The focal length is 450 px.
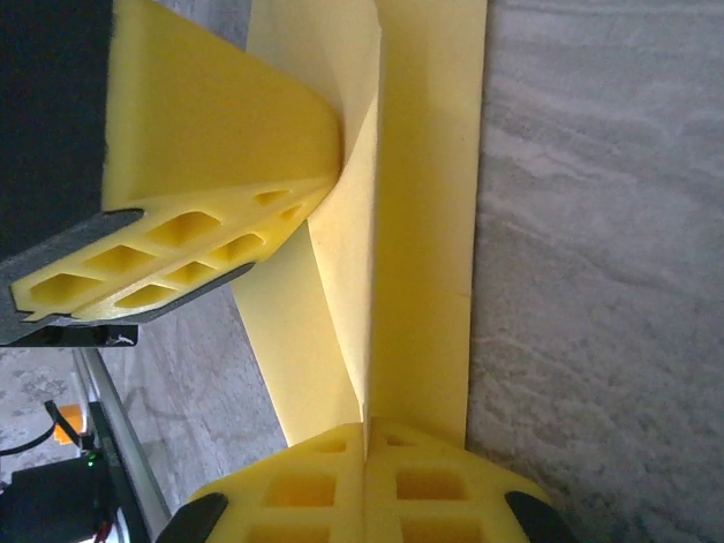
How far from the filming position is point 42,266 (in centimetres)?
6.8

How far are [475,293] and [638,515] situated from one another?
40 millimetres

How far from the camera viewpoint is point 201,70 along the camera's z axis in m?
0.071

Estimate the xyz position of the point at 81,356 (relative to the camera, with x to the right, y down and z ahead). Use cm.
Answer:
(-32.6, 9.9, 51.7)

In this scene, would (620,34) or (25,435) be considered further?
(25,435)

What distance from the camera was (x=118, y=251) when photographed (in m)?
0.079

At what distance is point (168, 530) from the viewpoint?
0.183ft

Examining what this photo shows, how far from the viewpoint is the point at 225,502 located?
62 mm

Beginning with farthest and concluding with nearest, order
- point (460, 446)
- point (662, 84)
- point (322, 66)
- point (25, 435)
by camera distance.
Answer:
point (25, 435) > point (322, 66) > point (460, 446) > point (662, 84)

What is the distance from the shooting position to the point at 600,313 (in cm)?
6.5

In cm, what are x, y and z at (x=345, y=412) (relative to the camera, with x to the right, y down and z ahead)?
(-0.4, 3.3, 10.7)

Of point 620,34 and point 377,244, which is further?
point 377,244

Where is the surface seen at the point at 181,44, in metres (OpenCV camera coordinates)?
(-0.028, -0.036, 0.070)

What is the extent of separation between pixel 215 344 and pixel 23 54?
0.133 m

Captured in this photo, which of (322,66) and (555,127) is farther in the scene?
(322,66)

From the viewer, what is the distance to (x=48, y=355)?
1.936 ft

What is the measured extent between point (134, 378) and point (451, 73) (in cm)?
30.4

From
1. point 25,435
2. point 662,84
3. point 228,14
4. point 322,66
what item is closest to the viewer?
point 662,84

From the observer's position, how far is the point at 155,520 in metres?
0.275

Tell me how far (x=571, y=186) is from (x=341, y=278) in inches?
2.01

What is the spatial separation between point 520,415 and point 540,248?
0.028 meters

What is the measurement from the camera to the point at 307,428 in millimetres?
116
